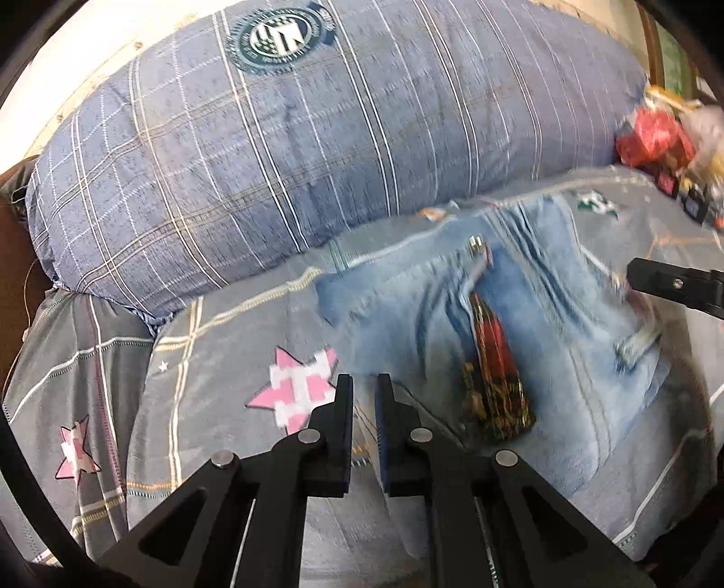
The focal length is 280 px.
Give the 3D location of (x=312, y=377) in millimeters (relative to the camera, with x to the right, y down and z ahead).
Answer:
(-40, 56, 222)

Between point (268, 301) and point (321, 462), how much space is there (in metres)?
0.269

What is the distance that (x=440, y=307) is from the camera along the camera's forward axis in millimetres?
149

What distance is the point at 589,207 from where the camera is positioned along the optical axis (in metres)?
0.274

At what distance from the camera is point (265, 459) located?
0.070m

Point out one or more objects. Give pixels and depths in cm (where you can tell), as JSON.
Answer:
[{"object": "metal button", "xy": [476, 244]}, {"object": "dark red plaid lining strip", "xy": [496, 376], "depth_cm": 11.6}, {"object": "round green crest", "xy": [280, 40]}, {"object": "folded light-blue denim pants", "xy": [533, 325]}]

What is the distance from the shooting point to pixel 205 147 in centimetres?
28.1

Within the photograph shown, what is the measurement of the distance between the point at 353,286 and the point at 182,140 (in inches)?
12.84

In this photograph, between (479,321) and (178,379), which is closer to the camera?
(479,321)

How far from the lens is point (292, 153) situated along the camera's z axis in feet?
1.025

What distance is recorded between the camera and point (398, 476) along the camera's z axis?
2.56 inches

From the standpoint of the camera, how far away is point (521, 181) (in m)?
0.394

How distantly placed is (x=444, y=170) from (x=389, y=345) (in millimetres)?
333

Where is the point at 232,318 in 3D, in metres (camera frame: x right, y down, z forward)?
(-0.157, 0.011, 0.316)

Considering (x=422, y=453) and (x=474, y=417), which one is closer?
(x=422, y=453)

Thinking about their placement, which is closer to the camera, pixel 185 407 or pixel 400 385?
pixel 400 385

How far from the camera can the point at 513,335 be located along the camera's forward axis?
13.2cm

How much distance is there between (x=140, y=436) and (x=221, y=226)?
29.2 centimetres
